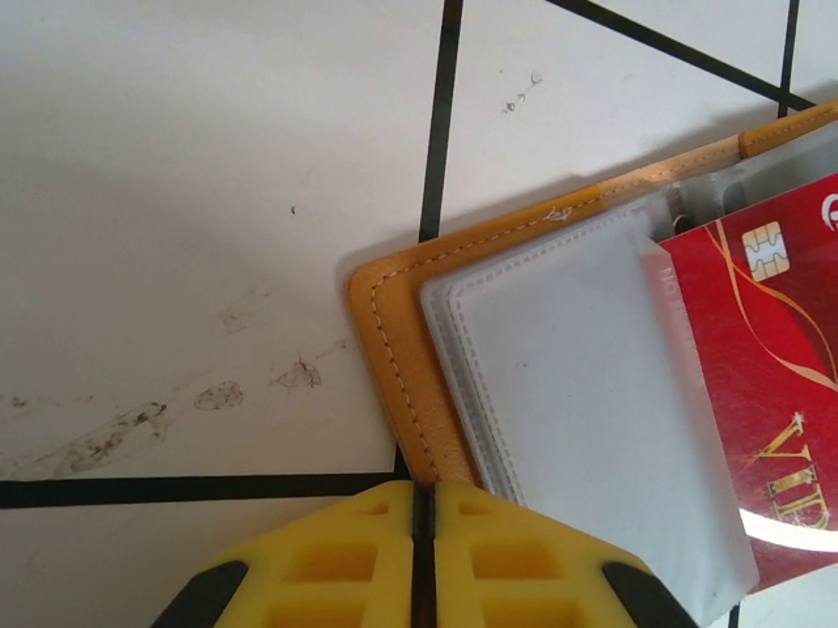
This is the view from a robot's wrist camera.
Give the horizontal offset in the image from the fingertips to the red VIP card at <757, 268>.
right by 2.8 inches
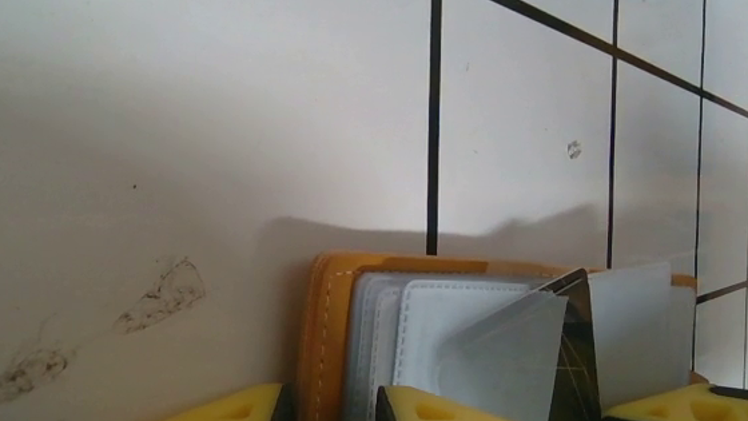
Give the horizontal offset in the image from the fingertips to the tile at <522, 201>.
right by 2.1 inches
